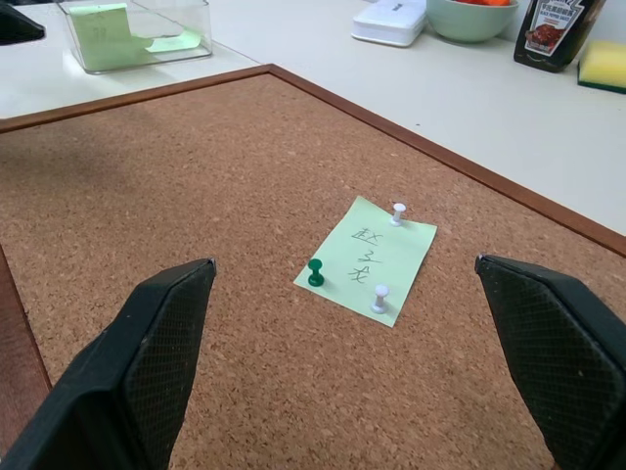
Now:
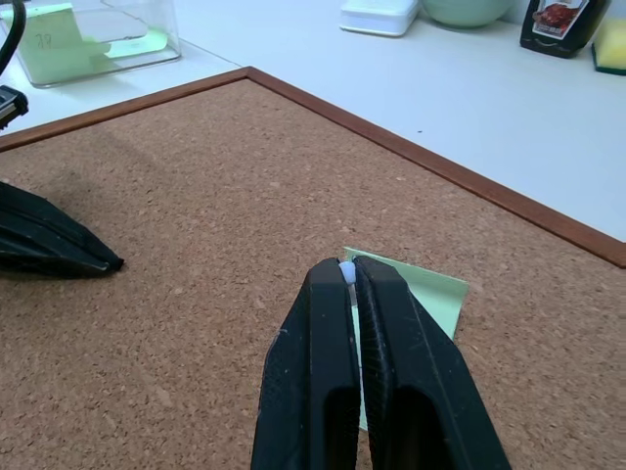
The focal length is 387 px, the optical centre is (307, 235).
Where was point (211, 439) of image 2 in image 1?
[243, 308]
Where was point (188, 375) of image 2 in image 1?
[225, 271]
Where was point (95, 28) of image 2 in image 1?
[139, 27]
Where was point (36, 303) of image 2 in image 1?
[109, 221]
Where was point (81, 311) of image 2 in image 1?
[143, 228]
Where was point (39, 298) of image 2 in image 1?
[111, 218]
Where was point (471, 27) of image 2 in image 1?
[471, 42]
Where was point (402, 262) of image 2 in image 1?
[389, 211]
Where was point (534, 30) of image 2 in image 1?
[526, 47]
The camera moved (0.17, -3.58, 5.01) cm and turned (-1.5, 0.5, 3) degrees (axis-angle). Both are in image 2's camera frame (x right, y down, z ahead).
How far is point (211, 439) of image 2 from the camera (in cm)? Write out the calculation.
In image 1: (243, 308)
Lens distortion: small
Corrected for the turn = (243, 308) rotated by (1.5, -0.5, -3) degrees = (243, 301)
Parallax in y = 301 - 439 = -138 px
Pixels from centre = 301 - 235 = 66 px
Depth = (focal length * move down - pixels from centre * move ahead) / parallax = (387 * (-3.58) - 66 * 5.01) / (-138) = (-1385.46 - 330.66) / (-138) = -1716.12 / (-138) = 12.4 cm
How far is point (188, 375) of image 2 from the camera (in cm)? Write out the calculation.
In image 1: (225, 271)
Lens distortion: small
Corrected for the turn = (225, 271) rotated by (1.5, -0.5, -3) degrees = (223, 265)
Parallax in y = 265 - 375 = -110 px
Pixels from centre = 265 - 235 = 30 px
Depth = (focal length * move down - pixels from centre * move ahead) / parallax = (387 * (-3.58) - 30 * 5.01) / (-110) = (-1385.46 - 150.3) / (-110) = -1535.76 / (-110) = 14.0 cm
